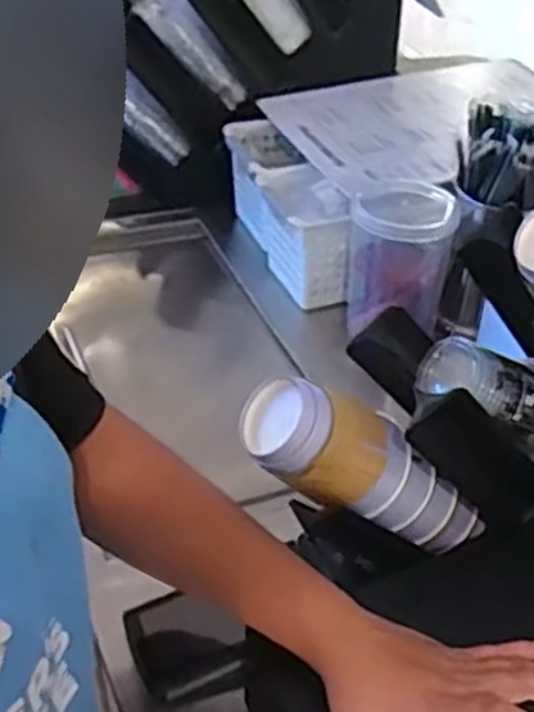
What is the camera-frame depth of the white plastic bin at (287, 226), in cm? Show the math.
Edges: (234, 123), (344, 302)
Actual size across the line of sight ≈ 26.1 cm
Apparent size = √((344 − 234)² + (302 − 123)²) = 210 px
Focal length ≈ 850 px
Distance from the camera = focal length × actual size / apparent size = 850 × 26.1 / 210 = 105.6 cm
